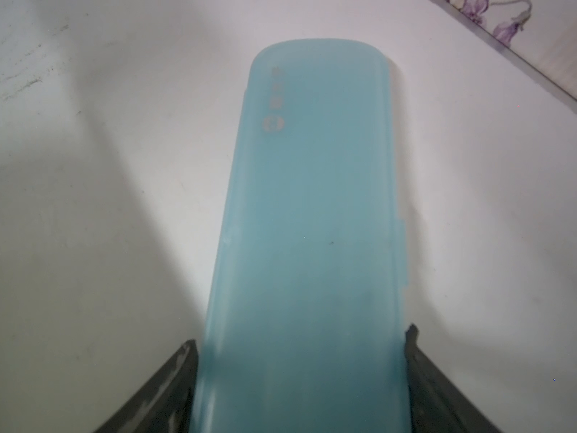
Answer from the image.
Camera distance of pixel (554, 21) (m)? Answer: 0.141 m
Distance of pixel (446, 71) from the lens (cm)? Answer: 14.3 cm
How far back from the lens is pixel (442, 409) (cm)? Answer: 6.9 cm
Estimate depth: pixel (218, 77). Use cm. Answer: 15.2 cm
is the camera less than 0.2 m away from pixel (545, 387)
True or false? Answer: true
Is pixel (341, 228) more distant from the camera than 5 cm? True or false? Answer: true
